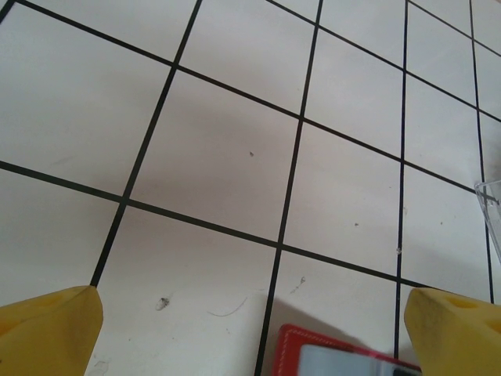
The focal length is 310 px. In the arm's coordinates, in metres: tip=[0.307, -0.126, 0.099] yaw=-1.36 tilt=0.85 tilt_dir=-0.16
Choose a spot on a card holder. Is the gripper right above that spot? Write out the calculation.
Card holder: at (313, 356)
Where the gripper would land: (190, 297)
Gap right in the image ≈ 0.071 m
Gap up in the image ≈ -0.033 m
Image right, in the arm's axes = (cos(yaw), sin(yaw)) = (cos(-1.36), sin(-1.36)) = (0.209, -0.978)
Image up, in the arm's axes = (-sin(yaw), cos(yaw)) = (0.978, 0.209)
Move = gap right × image right + gap up × image up = 0.071 × (0.209, -0.978) + (-0.033) × (0.978, 0.209) = (-0.017, -0.076) m
New position = tip + move = (0.307, -0.126) + (-0.017, -0.076) = (0.290, -0.202) m
Distance to move = √((-0.017)² + (-0.076)²) = 0.078 m
Lined up (within 0.02 m)? 0.078 ≥ 0.02, so no
